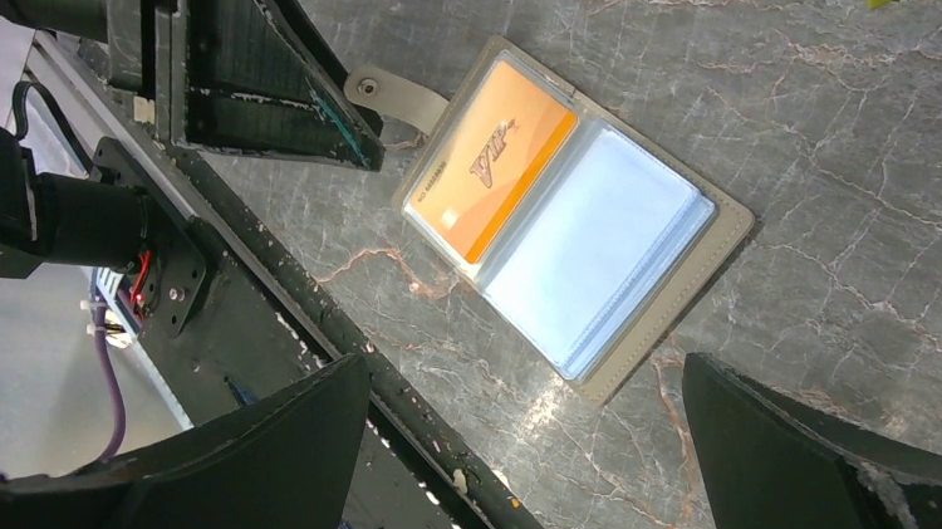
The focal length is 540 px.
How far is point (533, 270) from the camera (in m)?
0.246
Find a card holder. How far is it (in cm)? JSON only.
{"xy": [585, 236], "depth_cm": 23.4}
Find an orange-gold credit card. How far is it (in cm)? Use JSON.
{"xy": [515, 125], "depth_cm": 25.4}
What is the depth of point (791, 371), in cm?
20.3
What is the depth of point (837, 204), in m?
0.197
